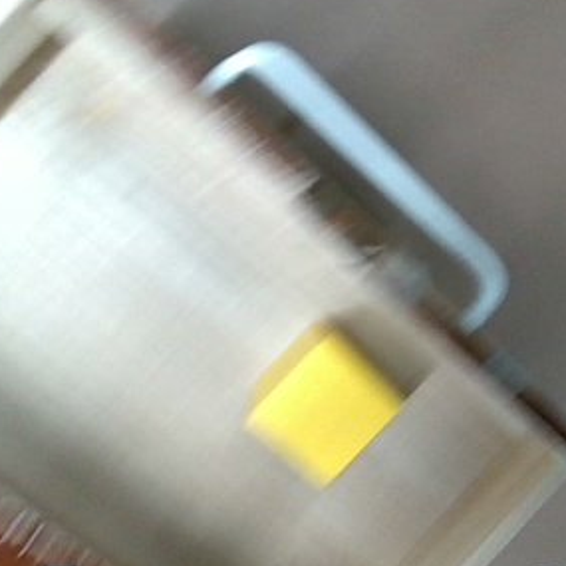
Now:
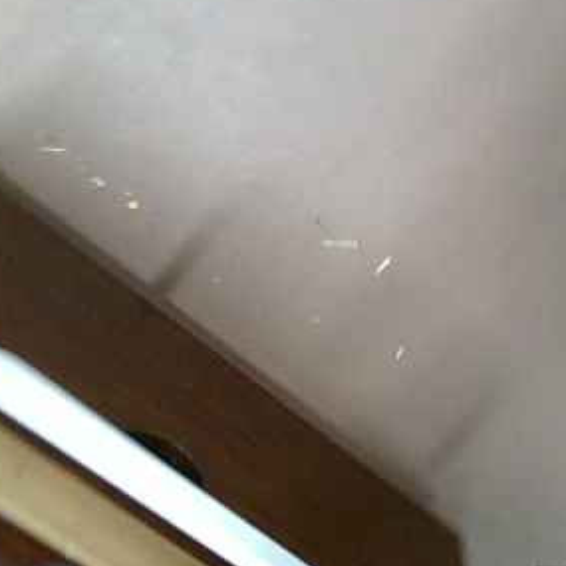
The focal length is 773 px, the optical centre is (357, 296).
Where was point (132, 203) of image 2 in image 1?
hidden
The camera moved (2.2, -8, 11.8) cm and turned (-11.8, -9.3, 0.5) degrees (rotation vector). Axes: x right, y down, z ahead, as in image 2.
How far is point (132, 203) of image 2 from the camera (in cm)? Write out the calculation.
Match in image 1: hidden, so can't triangulate
Depth ~ 37.1 cm
